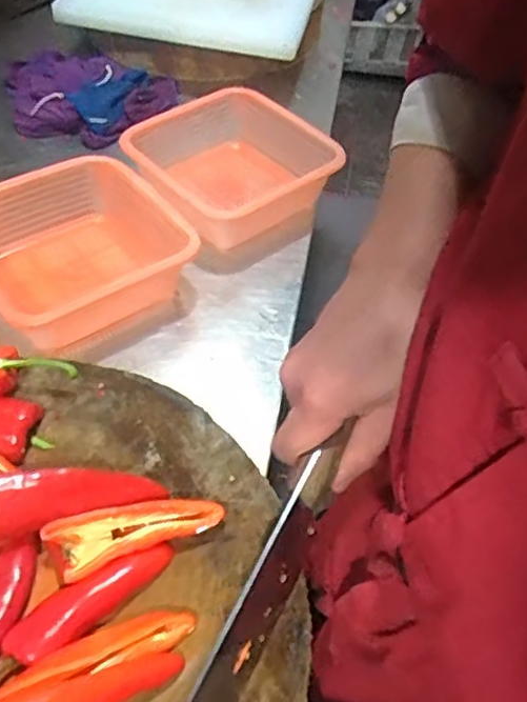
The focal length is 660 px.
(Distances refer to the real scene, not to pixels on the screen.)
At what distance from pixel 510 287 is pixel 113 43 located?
2.995ft

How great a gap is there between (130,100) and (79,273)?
13.36 inches

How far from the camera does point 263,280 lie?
2.439 ft

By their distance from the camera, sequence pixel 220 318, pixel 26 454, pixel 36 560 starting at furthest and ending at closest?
pixel 220 318
pixel 26 454
pixel 36 560

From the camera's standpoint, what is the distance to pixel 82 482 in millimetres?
465

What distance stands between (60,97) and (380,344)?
74.0 cm

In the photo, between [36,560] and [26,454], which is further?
[26,454]

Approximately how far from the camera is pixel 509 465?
26.6cm

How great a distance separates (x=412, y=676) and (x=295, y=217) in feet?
1.83

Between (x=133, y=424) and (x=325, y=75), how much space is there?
76.1 centimetres

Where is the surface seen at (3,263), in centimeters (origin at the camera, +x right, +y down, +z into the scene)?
(-28.7, -9.7, 72.5)

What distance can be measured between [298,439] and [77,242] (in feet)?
1.62

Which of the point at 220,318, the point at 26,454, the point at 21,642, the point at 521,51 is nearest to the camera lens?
the point at 521,51

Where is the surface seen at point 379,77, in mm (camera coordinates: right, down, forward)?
(461, -1091, 2620)

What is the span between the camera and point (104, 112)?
0.90 m

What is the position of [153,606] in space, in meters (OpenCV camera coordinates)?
(-0.074, 0.171, 0.447)

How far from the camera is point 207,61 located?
1.02m

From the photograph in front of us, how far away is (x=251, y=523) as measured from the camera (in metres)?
0.48

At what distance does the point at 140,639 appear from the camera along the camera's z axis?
42.0 cm

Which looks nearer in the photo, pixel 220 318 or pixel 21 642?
pixel 21 642

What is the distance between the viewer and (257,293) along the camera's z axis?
73.1cm

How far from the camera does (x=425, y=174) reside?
38.2cm

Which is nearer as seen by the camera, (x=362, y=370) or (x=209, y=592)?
(x=362, y=370)
